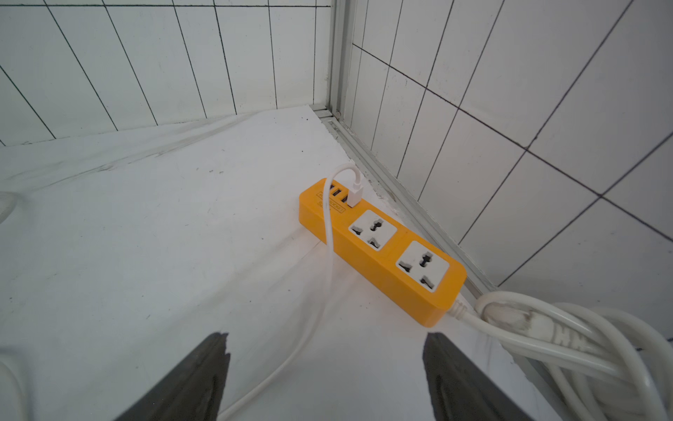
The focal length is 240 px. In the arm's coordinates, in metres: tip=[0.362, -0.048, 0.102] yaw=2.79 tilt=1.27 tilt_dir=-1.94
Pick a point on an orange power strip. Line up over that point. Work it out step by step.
Orange power strip: at (382, 248)
Going straight down, the gripper lands at: (322, 397)
Error right in the image ≈ 0.048 m
Error up in the image ≈ 0.094 m
Image right, in the arm's axes = (cos(yaw), sin(yaw)) = (cos(2.79), sin(2.79)) = (-0.939, 0.344)
Image up, in the arm's axes = (-sin(yaw), cos(yaw)) = (-0.344, -0.939)
Move = error right × image right + error up × image up = 0.048 × (-0.939, 0.344) + 0.094 × (-0.344, -0.939) = (-0.077, -0.072) m
Target = tip + move = (0.362, -0.048) + (-0.077, -0.072) = (0.285, -0.120) m
Distance to move = √((-0.077)² + (-0.072)²) = 0.105 m
Already lined up (within 0.02 m)? 0.105 ≥ 0.02, so no
